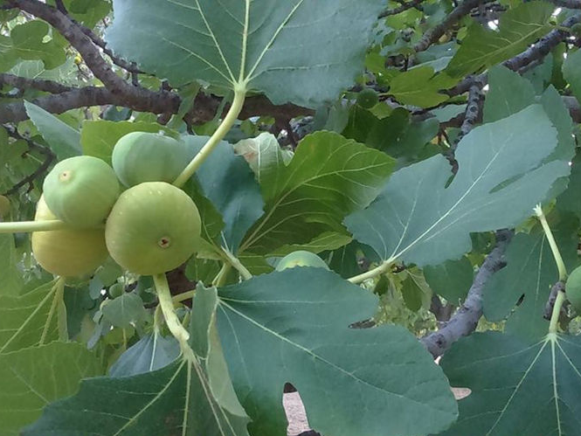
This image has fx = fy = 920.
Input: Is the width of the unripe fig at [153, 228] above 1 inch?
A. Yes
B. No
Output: A.
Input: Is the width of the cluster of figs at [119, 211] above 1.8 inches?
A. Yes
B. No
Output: A.
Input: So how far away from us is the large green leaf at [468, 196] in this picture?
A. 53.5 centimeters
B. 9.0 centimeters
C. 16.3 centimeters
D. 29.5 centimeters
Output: A.
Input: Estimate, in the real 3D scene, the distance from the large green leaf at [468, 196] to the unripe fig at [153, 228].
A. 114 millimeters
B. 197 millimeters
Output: B.
